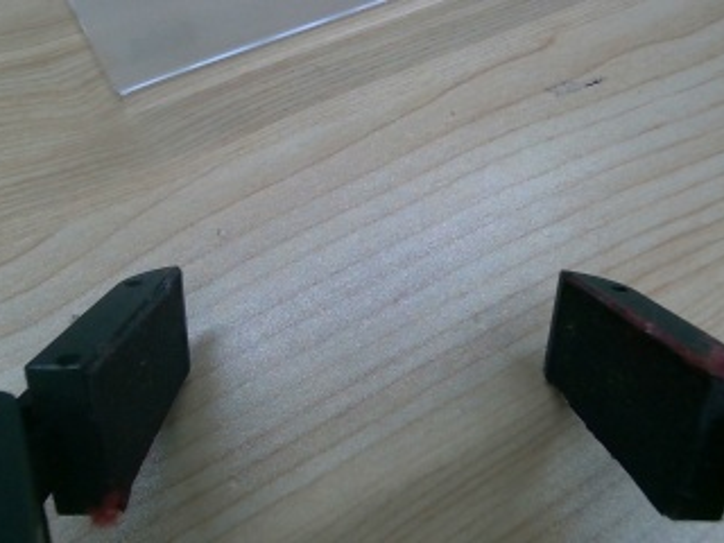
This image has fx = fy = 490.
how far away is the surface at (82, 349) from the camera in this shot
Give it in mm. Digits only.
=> 67
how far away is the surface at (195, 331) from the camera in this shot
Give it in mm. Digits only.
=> 140
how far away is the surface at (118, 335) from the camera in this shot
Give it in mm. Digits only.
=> 72
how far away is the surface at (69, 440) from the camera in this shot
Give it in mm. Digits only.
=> 66
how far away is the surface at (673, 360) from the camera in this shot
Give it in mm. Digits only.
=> 80
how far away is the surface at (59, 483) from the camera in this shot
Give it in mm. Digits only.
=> 68
